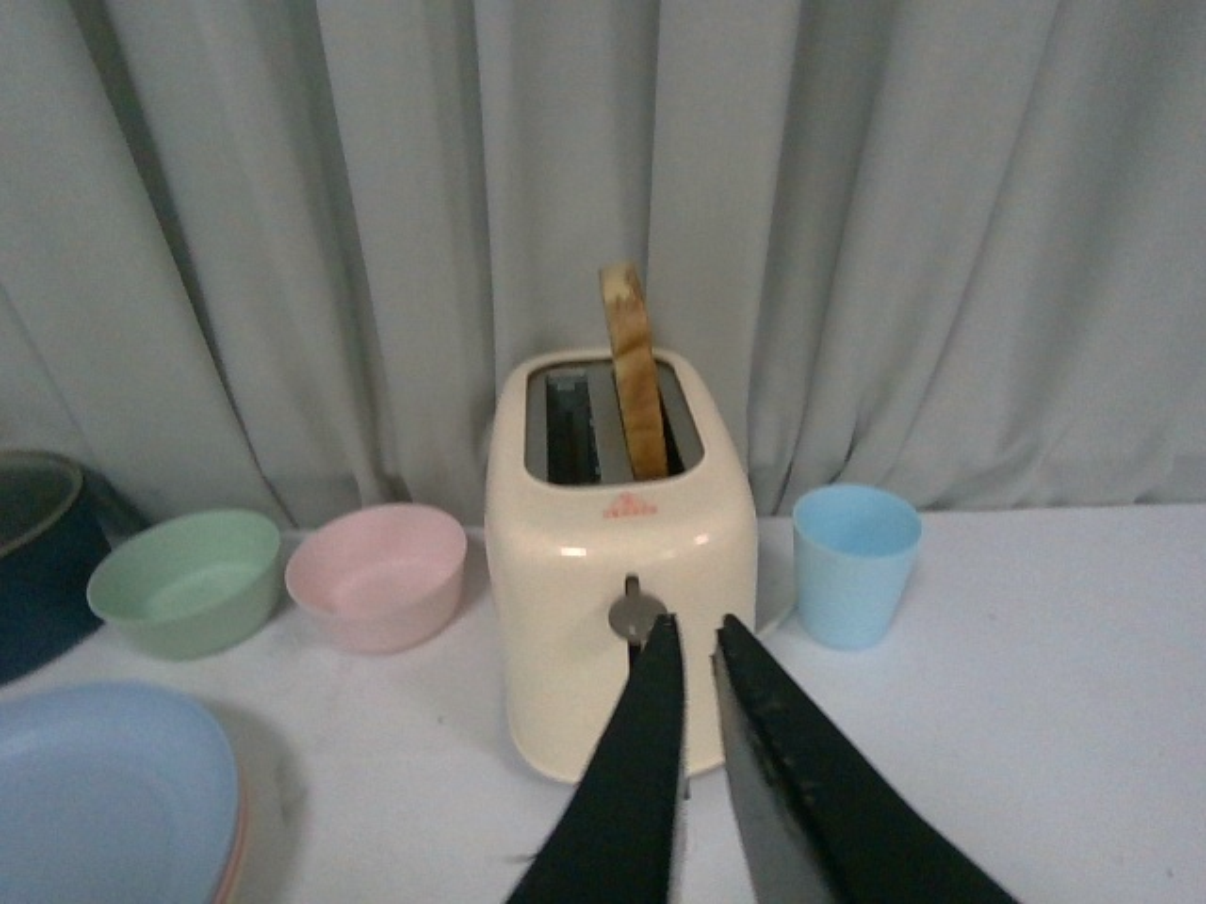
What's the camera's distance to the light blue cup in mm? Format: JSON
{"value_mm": 485}
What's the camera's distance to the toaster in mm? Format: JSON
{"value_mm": 318}
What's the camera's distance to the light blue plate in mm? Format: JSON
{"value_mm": 397}
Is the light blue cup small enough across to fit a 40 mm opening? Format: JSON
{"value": false}
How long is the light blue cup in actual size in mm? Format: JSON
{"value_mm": 103}
